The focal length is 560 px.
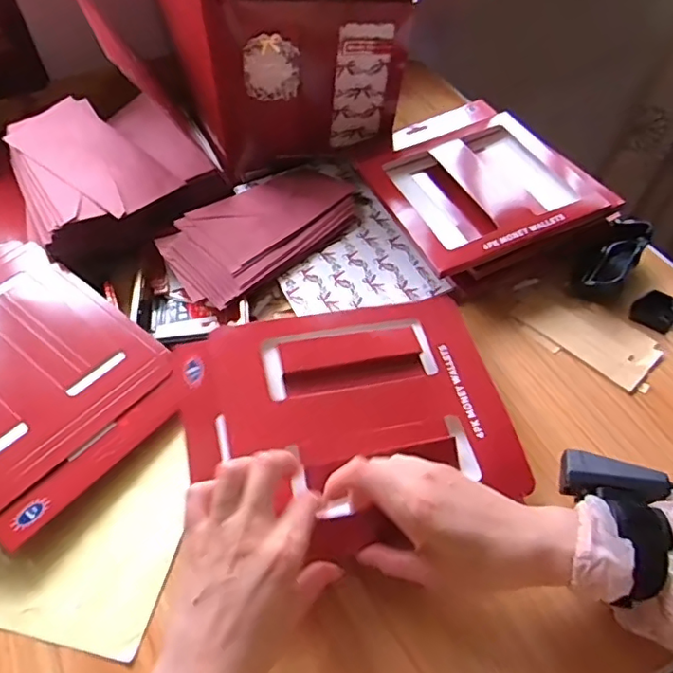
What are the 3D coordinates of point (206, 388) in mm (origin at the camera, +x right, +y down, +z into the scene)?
(-105, 41, 447)

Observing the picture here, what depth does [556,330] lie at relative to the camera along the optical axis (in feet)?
1.79

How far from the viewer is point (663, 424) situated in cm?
48.3

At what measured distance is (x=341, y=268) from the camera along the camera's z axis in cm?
58.8

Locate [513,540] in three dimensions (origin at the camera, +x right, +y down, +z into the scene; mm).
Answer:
(110, 127, 347)

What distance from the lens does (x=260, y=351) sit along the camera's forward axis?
0.47 m

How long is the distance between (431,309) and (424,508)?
218mm

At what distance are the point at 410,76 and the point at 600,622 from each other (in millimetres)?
761

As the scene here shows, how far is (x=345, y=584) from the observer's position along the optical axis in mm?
407

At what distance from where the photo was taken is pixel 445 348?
492 mm

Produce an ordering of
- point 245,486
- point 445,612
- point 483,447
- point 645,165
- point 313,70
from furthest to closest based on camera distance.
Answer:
point 645,165
point 313,70
point 483,447
point 445,612
point 245,486

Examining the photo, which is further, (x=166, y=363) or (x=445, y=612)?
(x=166, y=363)

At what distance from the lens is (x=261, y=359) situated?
1.516 ft

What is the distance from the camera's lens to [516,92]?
1480 mm

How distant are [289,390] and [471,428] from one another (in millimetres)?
151

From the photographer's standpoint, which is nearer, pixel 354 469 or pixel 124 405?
pixel 354 469

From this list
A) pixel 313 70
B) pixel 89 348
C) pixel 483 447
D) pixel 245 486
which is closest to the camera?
pixel 245 486

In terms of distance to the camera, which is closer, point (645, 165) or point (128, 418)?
point (128, 418)

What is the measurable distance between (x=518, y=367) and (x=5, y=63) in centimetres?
71.4

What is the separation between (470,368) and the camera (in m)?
0.48

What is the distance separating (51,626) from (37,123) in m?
0.51

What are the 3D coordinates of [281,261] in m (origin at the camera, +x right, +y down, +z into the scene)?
(-0.058, -0.078, 0.578)

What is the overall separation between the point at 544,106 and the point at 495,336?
1.17 metres
